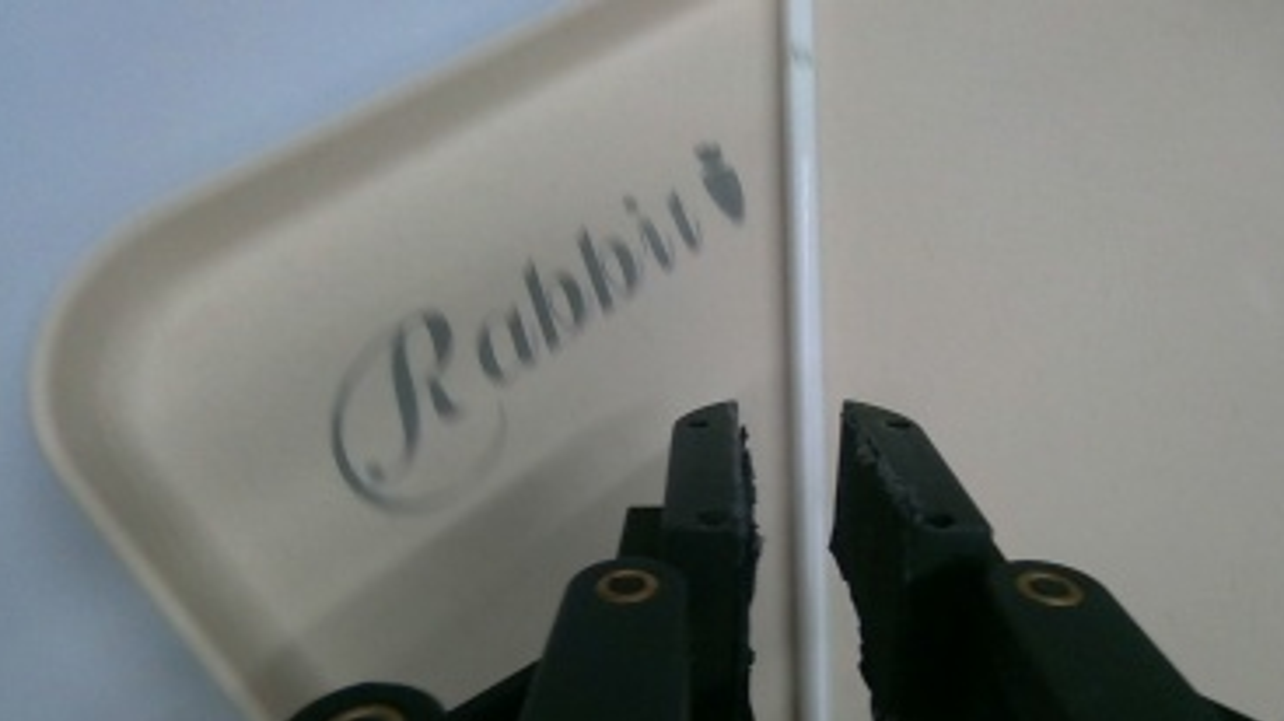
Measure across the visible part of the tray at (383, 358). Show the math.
Physical size ≈ 13.6 cm
Edges: (117, 551), (781, 219)
Size in pixels = √((781 − 117)² + (551 − 219)²) = 742 px
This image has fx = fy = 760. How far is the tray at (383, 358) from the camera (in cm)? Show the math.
Depth = focal length × physical size ÷ size in pixels = 760 × 13.6 ÷ 742 = 13.9 cm
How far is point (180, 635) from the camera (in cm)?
12.1
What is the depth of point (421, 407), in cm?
14.1
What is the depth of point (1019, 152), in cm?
19.4
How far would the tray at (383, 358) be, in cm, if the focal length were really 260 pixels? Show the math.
Depth = focal length × physical size ÷ size in pixels = 260 × 13.6 ÷ 742 = 4.8 cm
